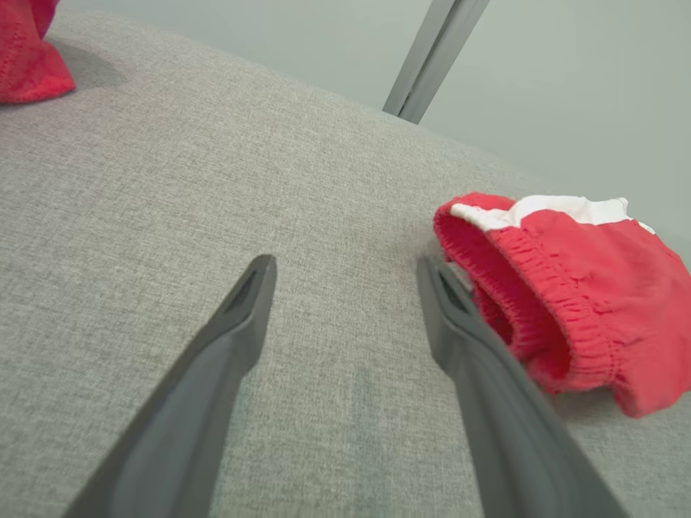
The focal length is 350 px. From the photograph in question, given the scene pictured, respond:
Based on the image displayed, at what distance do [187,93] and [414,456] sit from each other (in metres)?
0.247

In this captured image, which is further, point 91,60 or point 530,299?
point 91,60

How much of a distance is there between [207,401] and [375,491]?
89 millimetres

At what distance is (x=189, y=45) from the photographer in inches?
11.12

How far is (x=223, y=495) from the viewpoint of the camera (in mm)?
108

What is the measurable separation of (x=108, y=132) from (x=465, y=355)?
7.98 inches

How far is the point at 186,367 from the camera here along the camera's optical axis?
0.218 ft

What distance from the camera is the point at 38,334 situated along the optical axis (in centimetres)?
11.3

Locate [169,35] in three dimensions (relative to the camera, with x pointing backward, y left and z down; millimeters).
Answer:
(-283, 149, -191)

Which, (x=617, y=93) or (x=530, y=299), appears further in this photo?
(x=617, y=93)

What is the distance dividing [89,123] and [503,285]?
22.8cm

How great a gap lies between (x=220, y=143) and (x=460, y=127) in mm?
566

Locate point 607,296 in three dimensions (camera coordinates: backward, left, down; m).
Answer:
(-0.148, -0.111, 0.016)

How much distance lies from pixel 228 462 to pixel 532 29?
684 millimetres

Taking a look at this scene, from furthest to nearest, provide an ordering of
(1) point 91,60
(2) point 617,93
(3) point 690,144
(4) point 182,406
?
(3) point 690,144 > (2) point 617,93 > (1) point 91,60 > (4) point 182,406

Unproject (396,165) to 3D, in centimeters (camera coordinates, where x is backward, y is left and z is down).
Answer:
(-26.5, -3.9, -7.1)

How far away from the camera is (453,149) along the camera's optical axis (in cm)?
33.7

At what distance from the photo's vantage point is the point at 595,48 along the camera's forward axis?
550mm

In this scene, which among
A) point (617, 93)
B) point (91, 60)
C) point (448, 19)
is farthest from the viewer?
point (617, 93)

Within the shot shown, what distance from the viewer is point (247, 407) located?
4.90 inches

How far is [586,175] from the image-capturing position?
2.386 feet

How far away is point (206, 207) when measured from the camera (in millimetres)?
171
